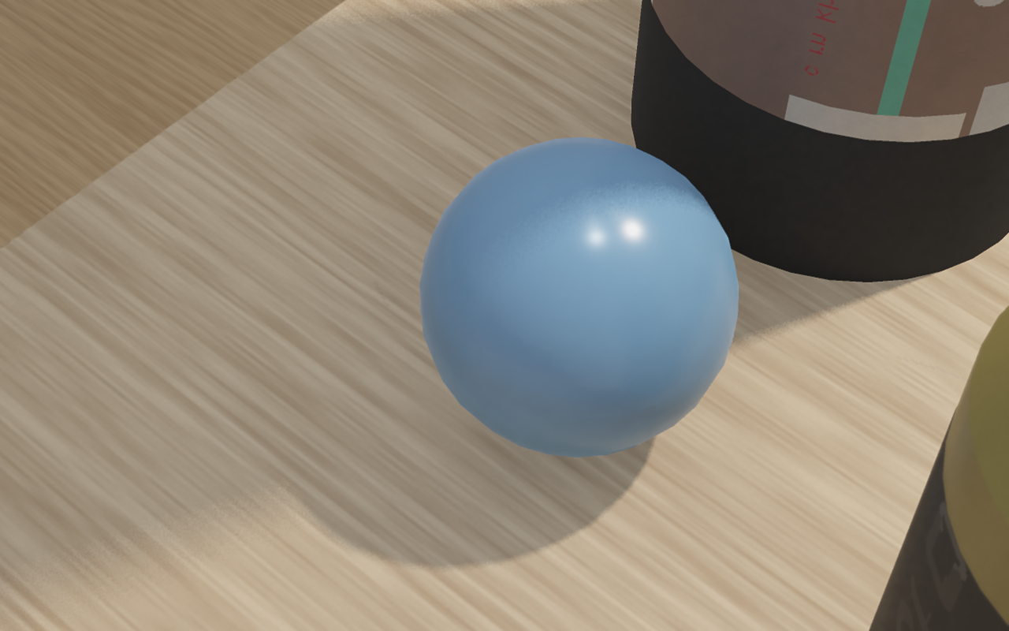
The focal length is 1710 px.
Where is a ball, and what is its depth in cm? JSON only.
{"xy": [578, 296], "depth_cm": 27.2}
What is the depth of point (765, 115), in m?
0.31
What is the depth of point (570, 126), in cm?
36.4
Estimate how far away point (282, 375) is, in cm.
32.3
